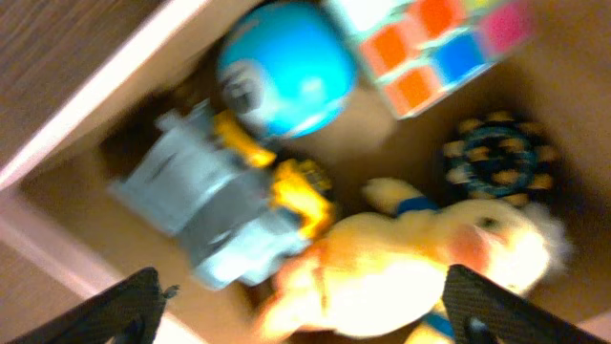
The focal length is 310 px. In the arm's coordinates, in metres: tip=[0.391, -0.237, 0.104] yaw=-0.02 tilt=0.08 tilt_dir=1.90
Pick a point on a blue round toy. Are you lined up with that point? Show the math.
Blue round toy: at (287, 67)
Spot straight below the gripper: (310, 186)
Gap right in the image: about -0.009 m
Gap up in the image: about 0.060 m
Image right, in the arm's axes = (cos(yaw), sin(yaw)) = (cos(-0.02), sin(-0.02)) = (1.000, -0.020)
Image up, in the arm's axes = (-sin(yaw), cos(yaw)) = (0.020, 1.000)
Move = gap right * image right + gap up * image up = -0.009 * (1.000, -0.020) + 0.060 * (0.020, 1.000) = (-0.008, 0.060) m
Target = tip + move = (0.391, -0.237) + (-0.008, 0.060) = (0.383, -0.177) m
Distance to move = sqrt((-0.008)^2 + 0.060^2) = 0.061 m
Lined up (within 0.02 m)? 0.061 >= 0.02, so no
